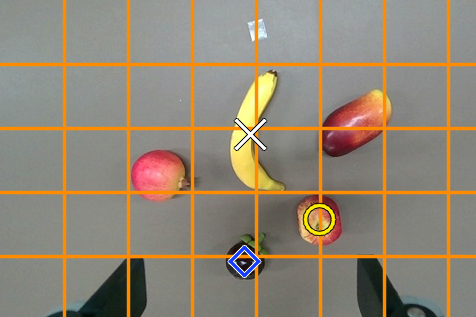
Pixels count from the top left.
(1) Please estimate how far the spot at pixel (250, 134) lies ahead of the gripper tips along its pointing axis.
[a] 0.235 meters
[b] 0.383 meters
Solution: b
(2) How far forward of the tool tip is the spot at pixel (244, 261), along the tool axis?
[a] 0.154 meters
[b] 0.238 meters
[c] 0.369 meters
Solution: c
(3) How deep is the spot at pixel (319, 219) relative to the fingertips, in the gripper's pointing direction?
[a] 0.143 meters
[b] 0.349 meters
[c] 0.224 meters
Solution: b
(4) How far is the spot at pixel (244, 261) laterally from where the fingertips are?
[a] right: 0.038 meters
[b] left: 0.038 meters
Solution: b
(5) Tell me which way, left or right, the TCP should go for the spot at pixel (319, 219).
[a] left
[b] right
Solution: b
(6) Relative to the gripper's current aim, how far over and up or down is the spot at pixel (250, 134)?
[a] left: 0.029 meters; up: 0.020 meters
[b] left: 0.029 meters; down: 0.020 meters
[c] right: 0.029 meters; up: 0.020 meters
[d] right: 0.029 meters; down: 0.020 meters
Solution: a
